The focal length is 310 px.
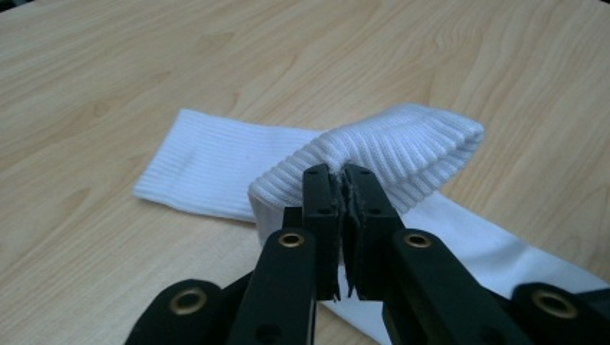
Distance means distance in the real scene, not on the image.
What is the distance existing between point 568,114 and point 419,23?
143mm

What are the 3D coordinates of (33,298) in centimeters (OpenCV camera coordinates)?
(-13.6, 6.3, 15.6)

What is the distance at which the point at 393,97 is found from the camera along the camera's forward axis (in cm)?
23.6

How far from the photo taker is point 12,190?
0.618ft

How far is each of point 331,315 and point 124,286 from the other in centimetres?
10.7

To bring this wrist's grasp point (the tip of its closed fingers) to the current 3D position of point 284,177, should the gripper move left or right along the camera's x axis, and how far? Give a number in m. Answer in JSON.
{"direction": "left", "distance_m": 0.018}

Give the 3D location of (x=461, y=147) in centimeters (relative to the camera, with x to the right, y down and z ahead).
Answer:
(7.0, -1.1, 13.9)

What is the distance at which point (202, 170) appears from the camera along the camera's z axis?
0.631ft

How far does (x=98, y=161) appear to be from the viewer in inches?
7.91

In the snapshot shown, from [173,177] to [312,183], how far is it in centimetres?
12.4

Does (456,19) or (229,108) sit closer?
(229,108)

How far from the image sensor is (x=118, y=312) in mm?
153

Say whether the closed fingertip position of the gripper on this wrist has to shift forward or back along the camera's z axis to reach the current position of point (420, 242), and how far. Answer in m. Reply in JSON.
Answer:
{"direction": "back", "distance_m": 0.041}

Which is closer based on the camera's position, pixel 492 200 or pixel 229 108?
pixel 492 200

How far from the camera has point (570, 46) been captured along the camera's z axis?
0.894 ft

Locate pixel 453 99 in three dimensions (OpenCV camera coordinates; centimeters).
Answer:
(11.2, -5.5, 23.5)

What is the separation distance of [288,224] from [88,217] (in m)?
0.154

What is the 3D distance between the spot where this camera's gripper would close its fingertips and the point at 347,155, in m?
0.022

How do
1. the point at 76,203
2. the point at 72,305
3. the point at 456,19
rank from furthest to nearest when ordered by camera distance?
1. the point at 456,19
2. the point at 76,203
3. the point at 72,305

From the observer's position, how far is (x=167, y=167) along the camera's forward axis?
0.629 ft

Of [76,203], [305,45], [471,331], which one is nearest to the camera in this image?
[471,331]

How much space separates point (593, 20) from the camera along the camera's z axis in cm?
29.3

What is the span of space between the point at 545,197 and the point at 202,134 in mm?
221

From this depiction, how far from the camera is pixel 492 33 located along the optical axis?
0.281 meters

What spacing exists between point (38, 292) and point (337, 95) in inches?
8.43

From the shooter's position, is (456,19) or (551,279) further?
(456,19)

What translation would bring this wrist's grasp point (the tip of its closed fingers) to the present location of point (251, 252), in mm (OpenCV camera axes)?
(-39, 36, 57)
